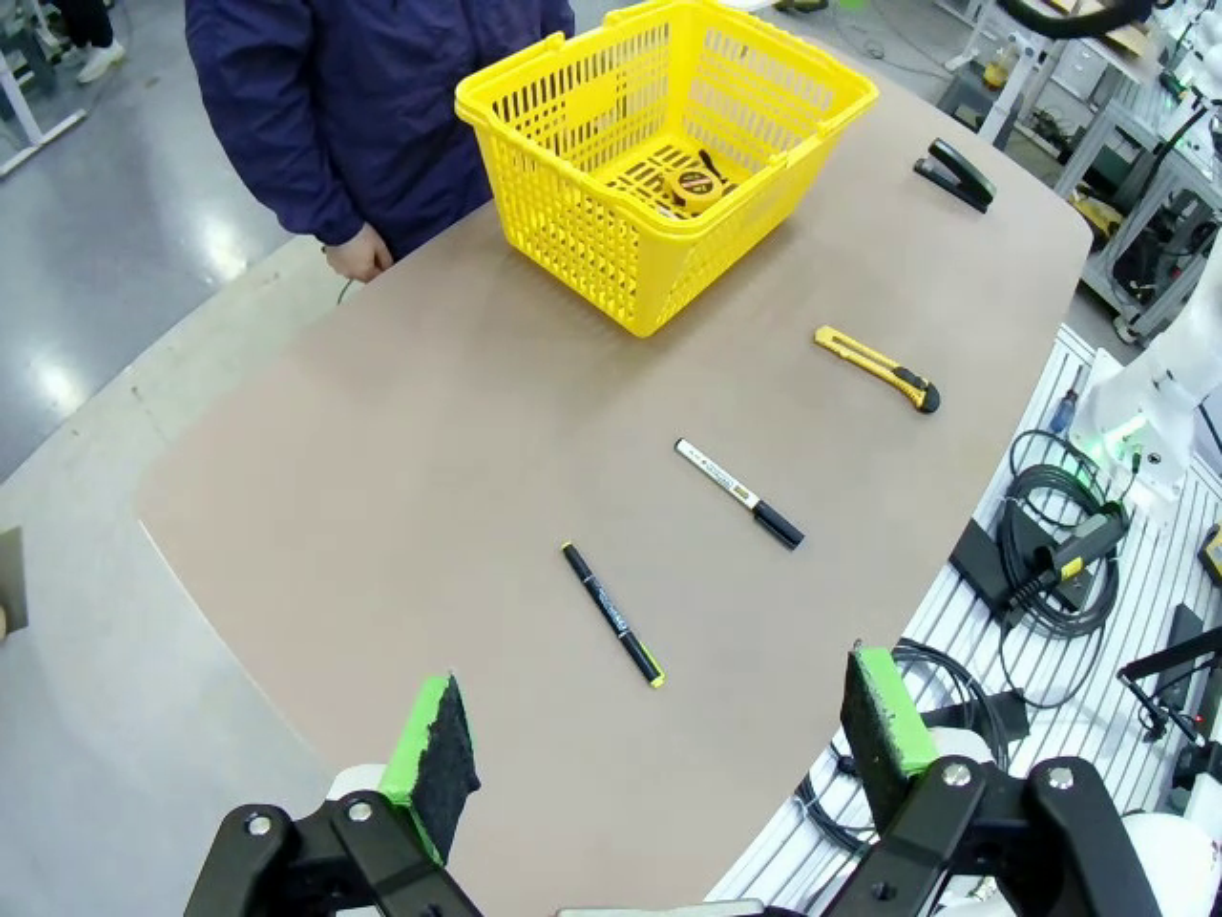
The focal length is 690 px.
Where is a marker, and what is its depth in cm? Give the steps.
Pixel: (760, 511)
Edge pixels: (678, 440), (798, 543)
Size in pixels = sqrt((798 - 678)**2 + (543 - 440)**2) = 158 px
Real size ~ 13.7 cm
Depth = focal length * real size / size in pixels = 690 * 13.7 / 158 = 59.8 cm
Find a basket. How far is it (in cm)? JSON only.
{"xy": [587, 123], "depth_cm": 66.7}
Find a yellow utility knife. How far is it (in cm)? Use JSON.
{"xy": [919, 390], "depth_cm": 64.7}
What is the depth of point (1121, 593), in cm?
74.3
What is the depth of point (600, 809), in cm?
46.6
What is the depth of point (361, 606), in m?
0.52
